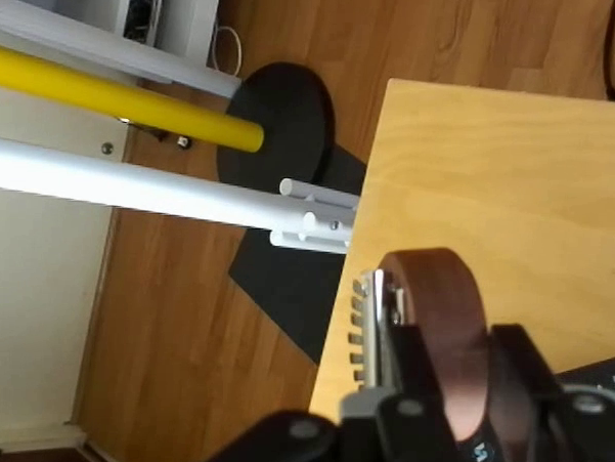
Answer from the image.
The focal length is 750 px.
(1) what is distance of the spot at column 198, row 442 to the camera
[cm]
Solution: 182.7 cm, roughly.
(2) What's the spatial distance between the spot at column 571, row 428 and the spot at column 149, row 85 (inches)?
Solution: It's about 75.3 in.
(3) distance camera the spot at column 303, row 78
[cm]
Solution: Around 161.3 cm.
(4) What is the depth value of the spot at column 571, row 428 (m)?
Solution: Estimated at 0.117 m.
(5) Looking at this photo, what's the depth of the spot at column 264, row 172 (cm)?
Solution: Estimated at 166.6 cm.
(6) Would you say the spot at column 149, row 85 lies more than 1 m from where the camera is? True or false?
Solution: True.
